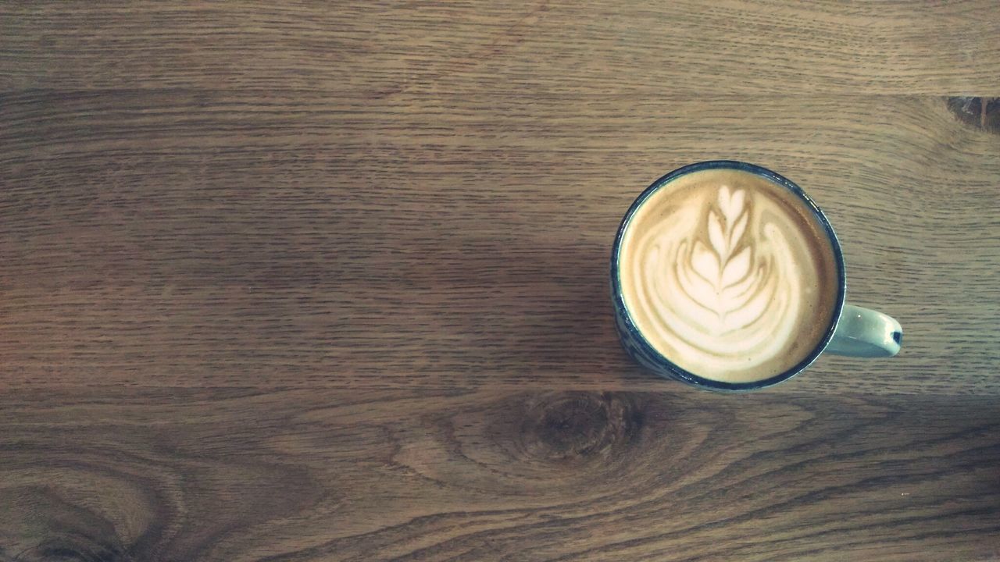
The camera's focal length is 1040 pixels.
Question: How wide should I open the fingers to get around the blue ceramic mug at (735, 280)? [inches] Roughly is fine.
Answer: approximately 4 in

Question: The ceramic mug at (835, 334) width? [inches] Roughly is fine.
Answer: approximately 3 in

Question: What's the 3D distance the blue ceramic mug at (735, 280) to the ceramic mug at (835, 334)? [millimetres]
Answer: approximately 44 mm

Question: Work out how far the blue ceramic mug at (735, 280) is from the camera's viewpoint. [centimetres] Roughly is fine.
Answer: approximately 42 cm

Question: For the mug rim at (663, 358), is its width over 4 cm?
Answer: yes

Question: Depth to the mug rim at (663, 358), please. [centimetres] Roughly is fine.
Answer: approximately 39 cm

